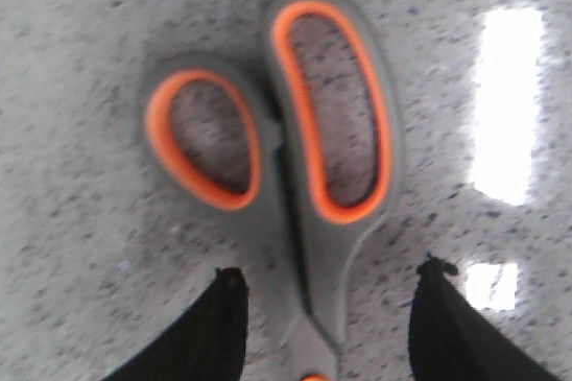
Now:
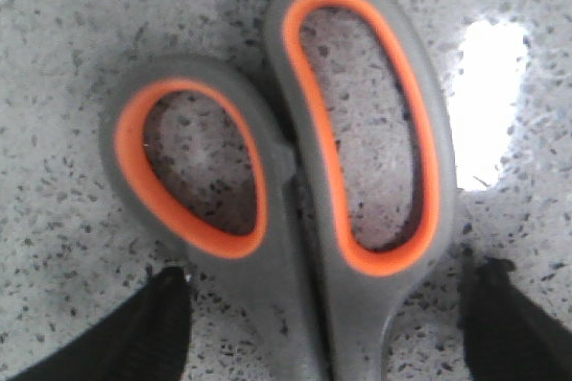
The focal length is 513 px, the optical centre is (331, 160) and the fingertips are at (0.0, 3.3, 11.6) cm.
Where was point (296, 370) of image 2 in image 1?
[280, 299]
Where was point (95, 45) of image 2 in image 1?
[130, 46]
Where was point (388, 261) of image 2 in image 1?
[351, 212]
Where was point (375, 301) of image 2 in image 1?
[340, 243]
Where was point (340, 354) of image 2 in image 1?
[314, 286]
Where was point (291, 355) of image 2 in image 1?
[276, 287]
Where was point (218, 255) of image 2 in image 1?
[222, 208]
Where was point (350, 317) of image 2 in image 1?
[321, 257]
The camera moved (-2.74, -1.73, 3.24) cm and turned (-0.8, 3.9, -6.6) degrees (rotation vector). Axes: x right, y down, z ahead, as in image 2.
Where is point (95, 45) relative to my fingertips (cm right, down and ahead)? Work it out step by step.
Match in image 1: (130, 46)
Lens distortion: small
With the camera's turn undone = (130, 46) rotated by (0.8, -3.9, 6.6) degrees = (103, 10)
Parallax in y = 10 - 45 = -35 px
Pixels from centre = 10 - 160 = -150 px
Depth = (focal length × move down - pixels from centre × move ahead) / parallax = (513 × (-1.73) - (-150) × 3.24) / (-35) = (-887.49 - (-486)) / (-35) = -401.49 / (-35) = 11.5 cm
Right of the camera = (x - centre x) × depth / focal length = (95 - 331) × 11.5 / 513 = -5.3 cm
Down from the camera = (y - centre y) × depth / focal length = (45 - 160) × 11.5 / 513 = -2.6 cm
Offset = (right, down, depth) - fingertips = (-5.3, -2.6, 11.5) - (0.0, 3.3, 11.6) = (-5.3, -5.9, -0.1) cm
Between the fingers? no
